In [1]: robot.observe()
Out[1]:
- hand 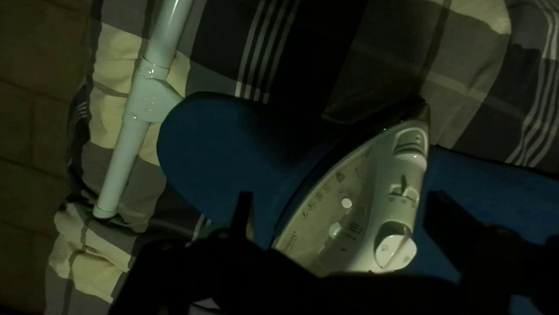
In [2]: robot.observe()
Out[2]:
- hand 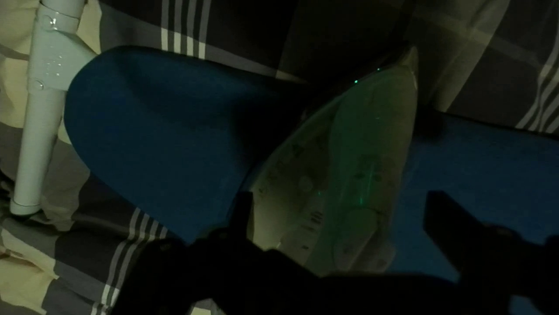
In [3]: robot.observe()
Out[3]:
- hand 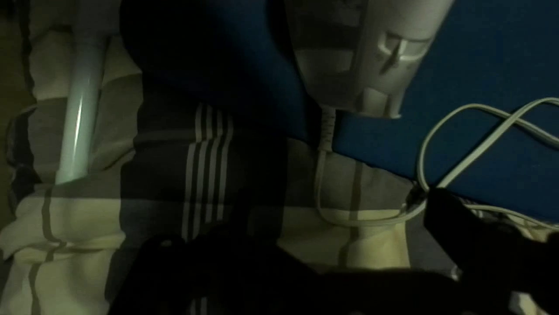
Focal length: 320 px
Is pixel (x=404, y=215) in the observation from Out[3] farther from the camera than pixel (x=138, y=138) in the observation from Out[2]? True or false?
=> True
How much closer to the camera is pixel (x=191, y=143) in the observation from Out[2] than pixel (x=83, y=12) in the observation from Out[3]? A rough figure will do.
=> 6 cm
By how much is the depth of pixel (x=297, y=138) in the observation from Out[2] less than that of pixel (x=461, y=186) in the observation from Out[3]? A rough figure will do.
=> 15 cm
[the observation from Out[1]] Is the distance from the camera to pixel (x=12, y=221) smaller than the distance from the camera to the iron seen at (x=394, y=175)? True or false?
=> False
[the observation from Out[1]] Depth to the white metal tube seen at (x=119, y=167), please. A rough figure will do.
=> Around 41 cm
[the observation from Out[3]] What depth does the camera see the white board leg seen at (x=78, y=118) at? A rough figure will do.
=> Around 33 cm
